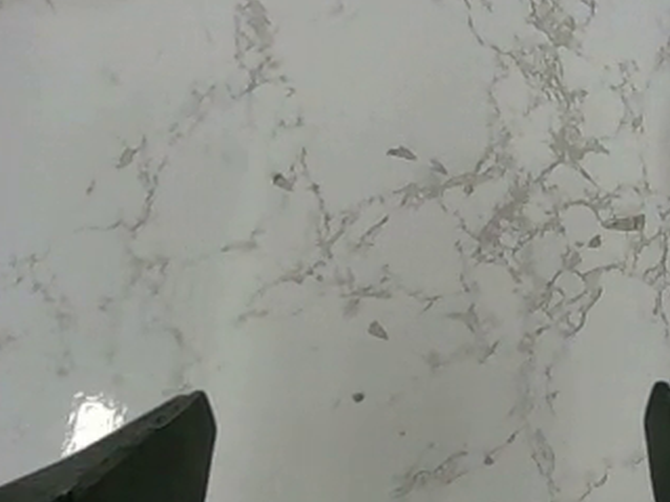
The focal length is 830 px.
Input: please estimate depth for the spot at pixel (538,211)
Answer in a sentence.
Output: The estimated depth of the spot at pixel (538,211) from the camera is 424 mm.
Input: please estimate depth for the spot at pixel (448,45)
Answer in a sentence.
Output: The estimated depth of the spot at pixel (448,45) from the camera is 438 mm.
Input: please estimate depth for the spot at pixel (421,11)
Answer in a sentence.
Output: The estimated depth of the spot at pixel (421,11) from the camera is 440 mm.
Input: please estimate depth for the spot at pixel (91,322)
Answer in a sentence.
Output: The estimated depth of the spot at pixel (91,322) from the camera is 382 mm.
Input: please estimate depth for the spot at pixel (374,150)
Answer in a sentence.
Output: The estimated depth of the spot at pixel (374,150) from the camera is 419 mm.
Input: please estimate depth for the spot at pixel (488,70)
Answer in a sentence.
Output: The estimated depth of the spot at pixel (488,70) from the camera is 438 mm.
